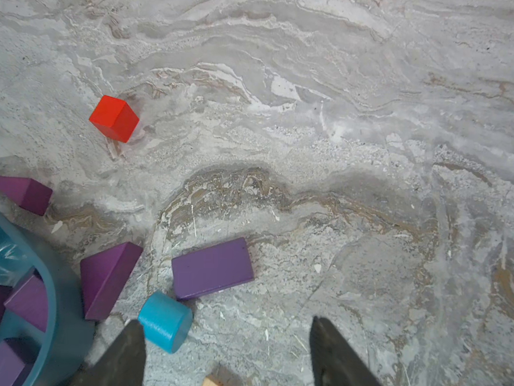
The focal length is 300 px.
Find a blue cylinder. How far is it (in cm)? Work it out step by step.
Location: (164, 315)
Edge pixels: (142, 307), (186, 335)
Span in the image = √((186 − 142)² + (335 − 307)²) = 52 px
Physical span ≈ 3.7 cm
Depth = focal length × physical span ÷ span in the image = 300 × 3.7 ÷ 52 = 21.3 cm
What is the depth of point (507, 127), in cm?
23.8
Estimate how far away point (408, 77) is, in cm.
27.4
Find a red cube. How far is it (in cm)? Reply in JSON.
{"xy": [114, 118], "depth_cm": 28.8}
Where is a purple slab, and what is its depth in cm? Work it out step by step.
Location: (214, 269)
Edge pixels: (173, 280), (249, 258)
Span in the image = √((249 − 173)² + (280 − 258)²) = 79 px
Physical span ≈ 6.1 cm
Depth = focal length × physical span ÷ span in the image = 300 × 6.1 ÷ 79 = 23.2 cm
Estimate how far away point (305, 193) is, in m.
0.25
